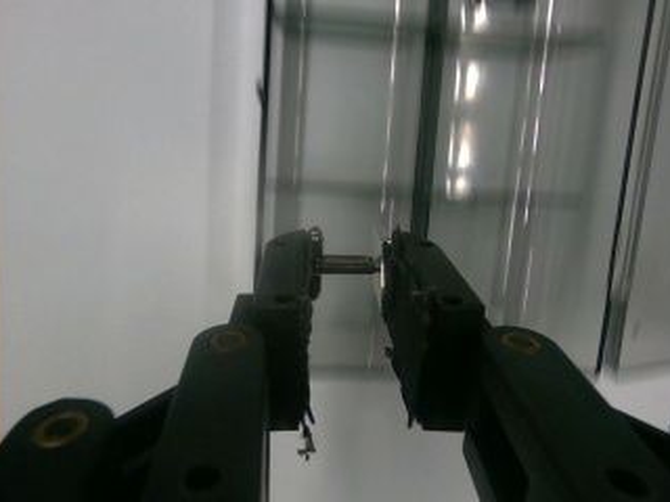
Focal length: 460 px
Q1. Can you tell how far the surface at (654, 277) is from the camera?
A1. 8.5 in

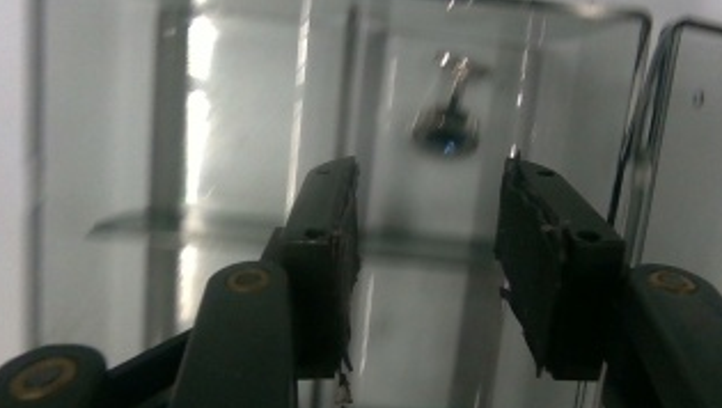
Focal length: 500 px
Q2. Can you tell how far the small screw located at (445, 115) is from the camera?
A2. 5.7 in

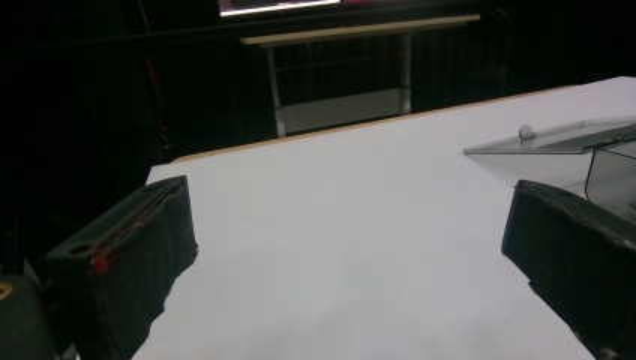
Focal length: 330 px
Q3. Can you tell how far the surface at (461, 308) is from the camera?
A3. 7.0 in

